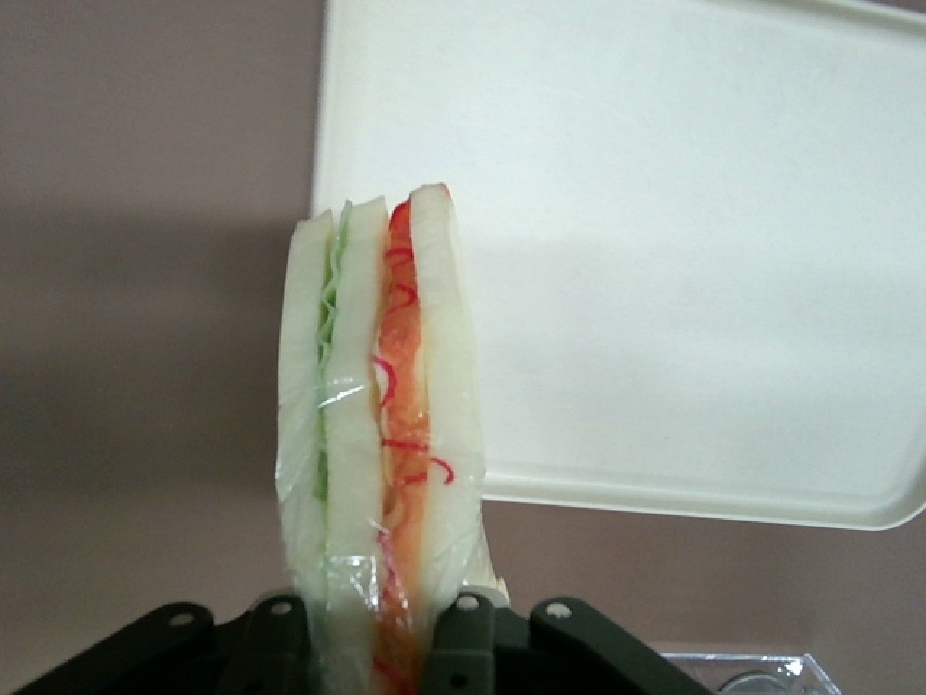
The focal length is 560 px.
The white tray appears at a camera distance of 28.2 cm.
